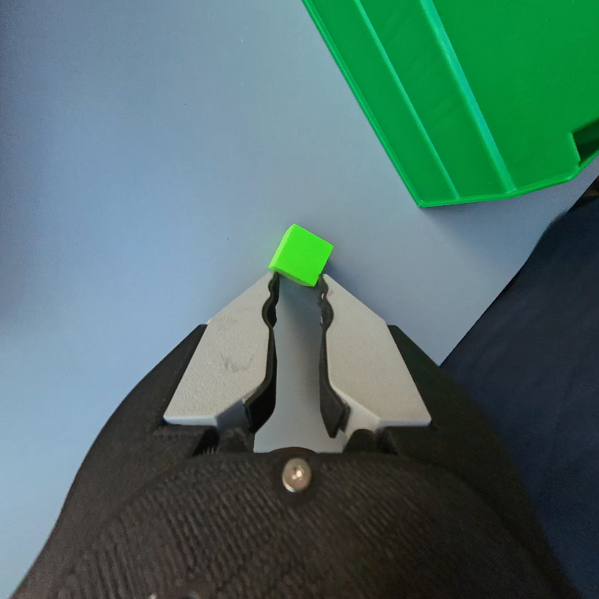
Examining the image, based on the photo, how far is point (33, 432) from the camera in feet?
0.423

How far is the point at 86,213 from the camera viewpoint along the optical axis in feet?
0.417

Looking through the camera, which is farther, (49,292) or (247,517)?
(49,292)

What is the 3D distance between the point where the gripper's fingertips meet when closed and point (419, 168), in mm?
103

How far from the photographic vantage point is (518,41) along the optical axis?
98 mm

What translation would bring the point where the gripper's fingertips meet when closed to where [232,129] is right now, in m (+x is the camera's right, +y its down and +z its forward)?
(-0.037, -0.081, -0.011)

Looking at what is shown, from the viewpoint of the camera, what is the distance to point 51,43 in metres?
0.118

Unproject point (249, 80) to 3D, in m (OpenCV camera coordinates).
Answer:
(-0.028, -0.124, 0.142)

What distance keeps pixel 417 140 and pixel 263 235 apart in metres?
0.108

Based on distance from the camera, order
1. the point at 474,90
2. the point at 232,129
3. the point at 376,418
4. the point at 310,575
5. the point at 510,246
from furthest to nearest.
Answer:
the point at 510,246, the point at 232,129, the point at 474,90, the point at 376,418, the point at 310,575

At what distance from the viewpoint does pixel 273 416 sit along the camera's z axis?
162mm

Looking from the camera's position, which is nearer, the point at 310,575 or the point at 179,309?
the point at 310,575

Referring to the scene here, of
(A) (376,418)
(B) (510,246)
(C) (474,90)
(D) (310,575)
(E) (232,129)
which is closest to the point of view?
(D) (310,575)

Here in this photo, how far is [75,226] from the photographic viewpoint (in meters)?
0.126

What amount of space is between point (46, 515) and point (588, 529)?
0.893 feet

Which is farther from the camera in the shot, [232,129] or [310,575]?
[232,129]

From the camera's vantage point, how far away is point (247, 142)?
0.474ft

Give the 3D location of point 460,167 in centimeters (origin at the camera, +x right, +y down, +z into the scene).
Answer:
(9.0, -7.5, 14.2)

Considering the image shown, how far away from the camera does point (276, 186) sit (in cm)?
15.1

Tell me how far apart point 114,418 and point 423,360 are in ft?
0.289

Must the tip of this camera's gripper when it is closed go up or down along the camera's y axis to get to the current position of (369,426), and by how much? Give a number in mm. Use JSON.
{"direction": "down", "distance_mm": 47}

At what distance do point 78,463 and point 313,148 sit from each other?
0.223m

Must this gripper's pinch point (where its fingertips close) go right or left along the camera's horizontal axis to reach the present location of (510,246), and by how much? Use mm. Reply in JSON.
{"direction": "right", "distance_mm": 170}

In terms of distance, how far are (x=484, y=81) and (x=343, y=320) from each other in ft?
0.412

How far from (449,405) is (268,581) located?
0.055 meters

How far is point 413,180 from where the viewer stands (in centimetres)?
16.8

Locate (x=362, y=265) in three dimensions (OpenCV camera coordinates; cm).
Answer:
(4.2, -2.3, 17.0)
